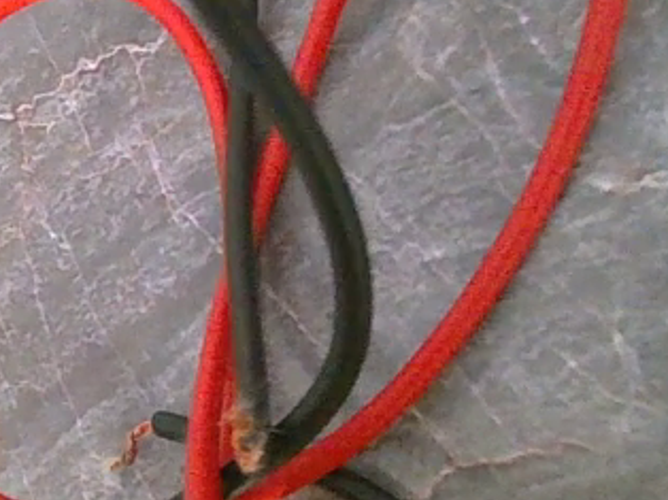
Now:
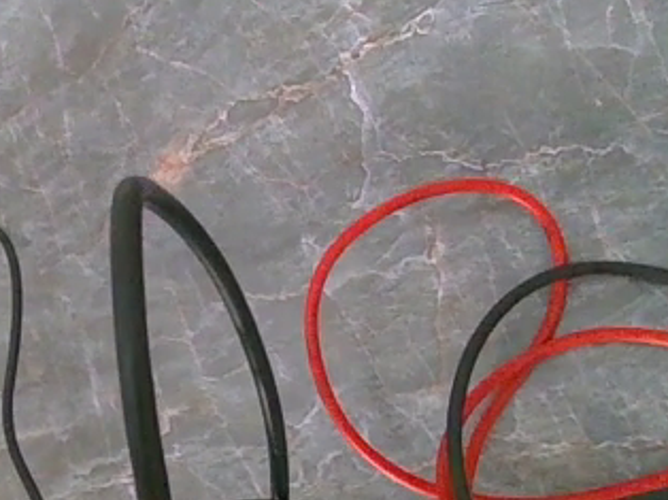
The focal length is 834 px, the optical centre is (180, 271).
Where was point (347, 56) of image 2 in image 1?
out of view
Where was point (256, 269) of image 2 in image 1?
out of view
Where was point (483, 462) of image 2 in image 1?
out of view
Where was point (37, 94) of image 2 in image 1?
out of view
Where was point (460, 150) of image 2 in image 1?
out of view
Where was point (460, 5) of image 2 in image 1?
out of view
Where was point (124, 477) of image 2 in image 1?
out of view
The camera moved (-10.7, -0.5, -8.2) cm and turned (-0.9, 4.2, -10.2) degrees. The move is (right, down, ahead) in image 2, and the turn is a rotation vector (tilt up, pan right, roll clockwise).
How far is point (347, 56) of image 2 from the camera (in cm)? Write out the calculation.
Same point in image 1: out of view, so can't triangulate
Depth by eye ≈ 23.2 cm
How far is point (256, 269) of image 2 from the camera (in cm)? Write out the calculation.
Same point in image 1: out of view, so can't triangulate
Depth by eye ≈ 23.5 cm
